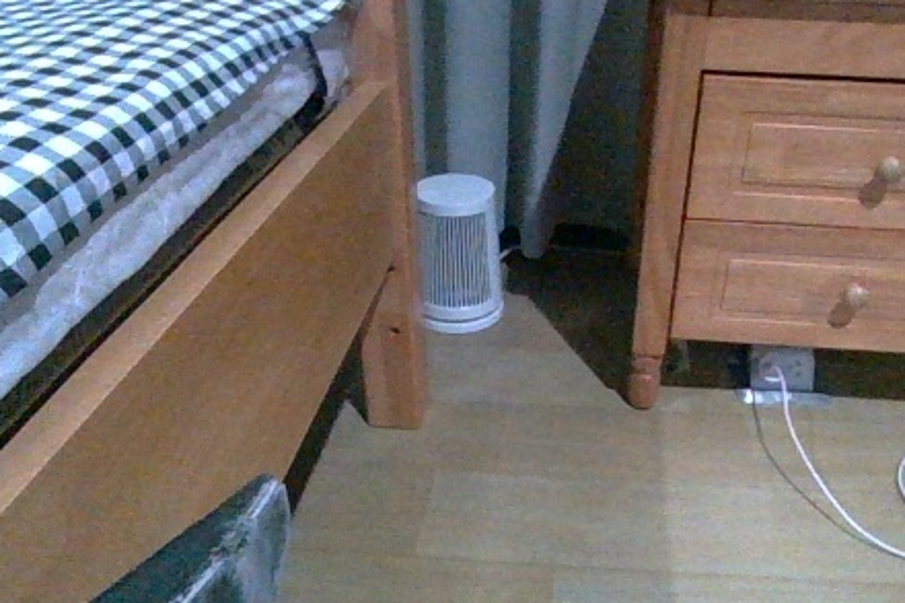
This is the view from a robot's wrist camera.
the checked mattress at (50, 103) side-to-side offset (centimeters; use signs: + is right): -22.8
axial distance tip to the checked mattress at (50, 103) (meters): 0.291
